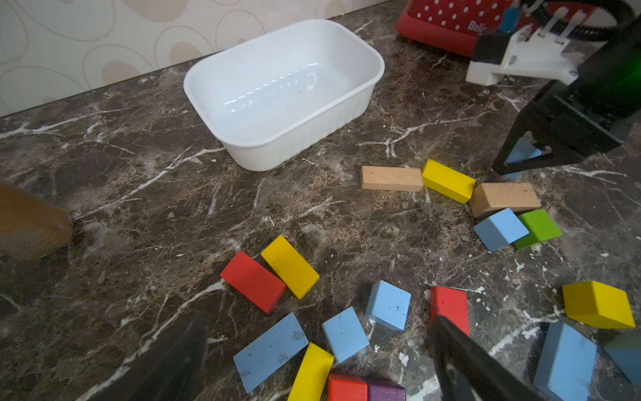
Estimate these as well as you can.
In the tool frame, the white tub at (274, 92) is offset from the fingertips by seven centimetres to the left, seven centimetres up and thirty-two centimetres forward.
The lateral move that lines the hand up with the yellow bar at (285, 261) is three centimetres to the left.
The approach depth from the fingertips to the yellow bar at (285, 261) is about twelve centimetres.
